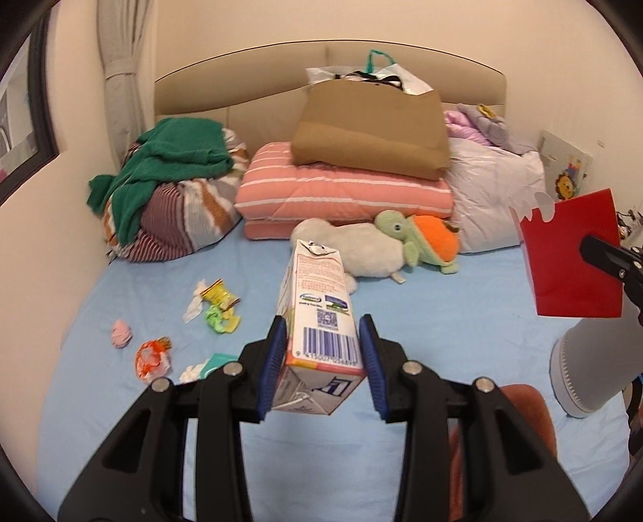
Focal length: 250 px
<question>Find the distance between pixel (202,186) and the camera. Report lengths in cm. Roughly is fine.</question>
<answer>Approximately 65 centimeters.</answer>
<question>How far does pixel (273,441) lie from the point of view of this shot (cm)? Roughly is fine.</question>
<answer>Pixel (273,441) sits about 33 centimeters away.</answer>
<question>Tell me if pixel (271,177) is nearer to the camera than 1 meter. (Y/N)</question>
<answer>Y.</answer>
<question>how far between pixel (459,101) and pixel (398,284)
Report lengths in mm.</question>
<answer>I'd say 901 millimeters.</answer>
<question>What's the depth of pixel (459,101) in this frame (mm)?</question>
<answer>Maybe 804 millimeters.</answer>
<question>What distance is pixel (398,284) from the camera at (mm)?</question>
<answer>580 millimeters or so.</answer>
